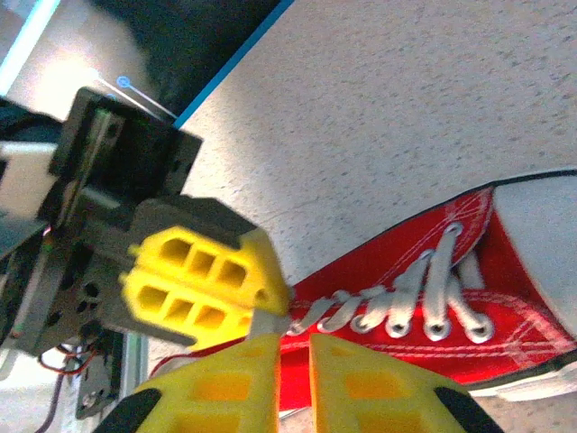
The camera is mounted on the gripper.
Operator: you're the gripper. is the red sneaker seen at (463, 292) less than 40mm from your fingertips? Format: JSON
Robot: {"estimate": false}
